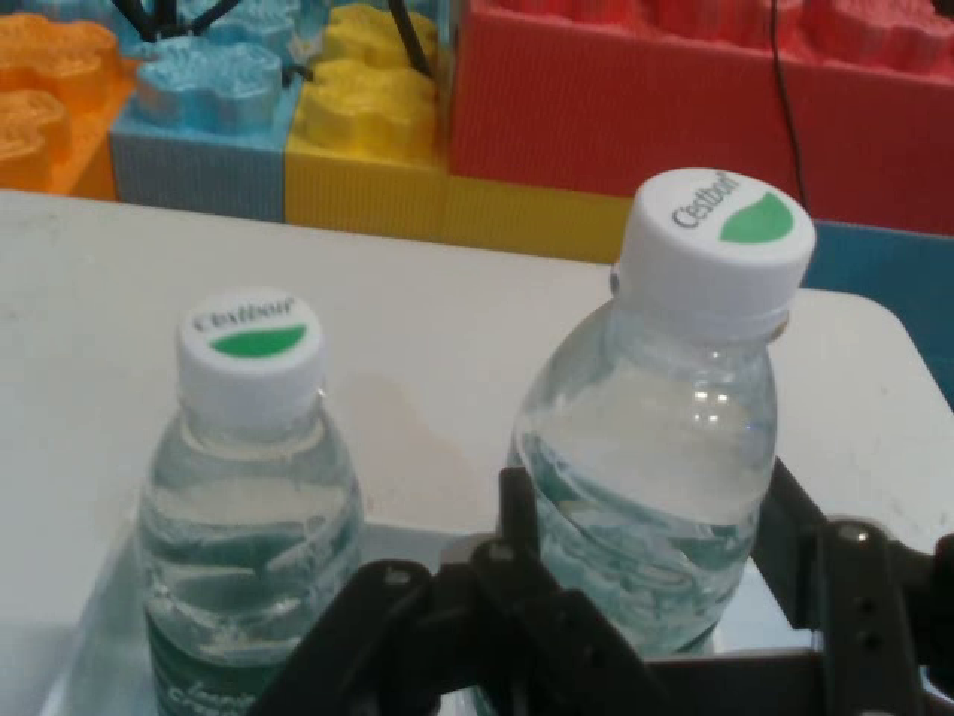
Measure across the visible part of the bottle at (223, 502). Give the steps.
Physical span ≈ 5.5 cm
Edge pixels: (140, 502), (361, 502)
Span in pixels = 361 − 140 = 221 px
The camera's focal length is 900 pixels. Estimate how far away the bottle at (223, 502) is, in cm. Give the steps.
Depth = focal length × physical span / span in pixels = 900 × 5.5 / 221 = 22.4 cm
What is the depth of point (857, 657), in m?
0.104
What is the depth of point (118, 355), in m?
0.460
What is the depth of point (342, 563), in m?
0.241
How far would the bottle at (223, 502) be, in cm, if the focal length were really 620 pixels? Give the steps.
Depth = focal length × physical span / span in pixels = 620 × 5.5 / 221 = 15.4 cm
